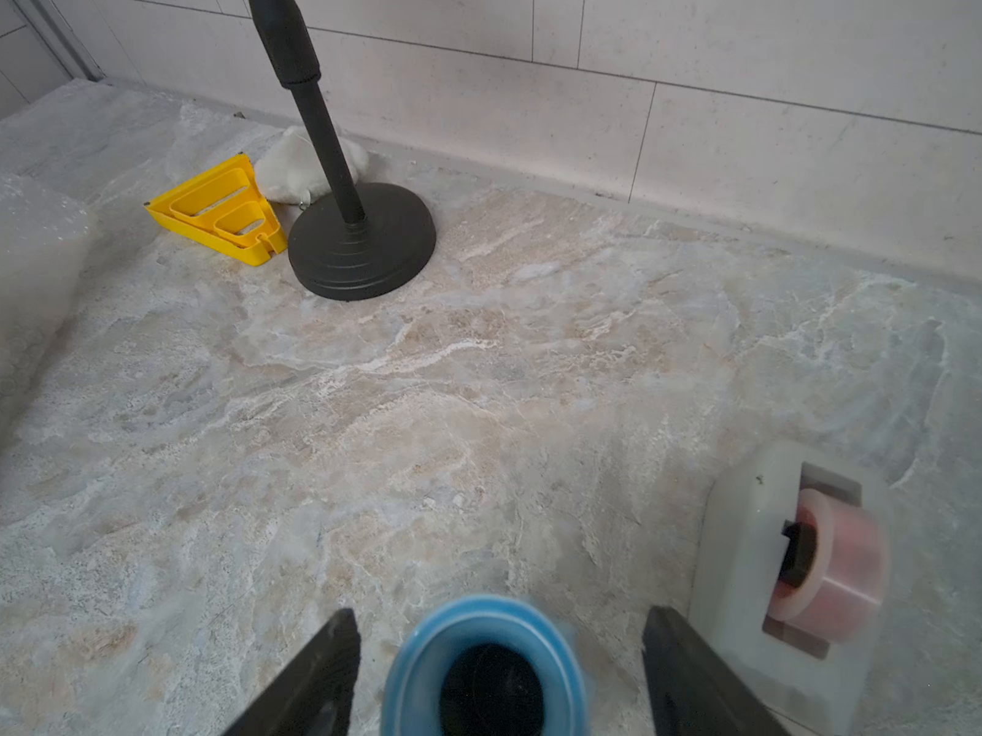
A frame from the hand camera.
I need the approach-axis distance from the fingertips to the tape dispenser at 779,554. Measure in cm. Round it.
6

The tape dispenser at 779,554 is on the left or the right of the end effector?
right

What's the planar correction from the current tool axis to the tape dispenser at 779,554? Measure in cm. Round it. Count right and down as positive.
(11, 4)

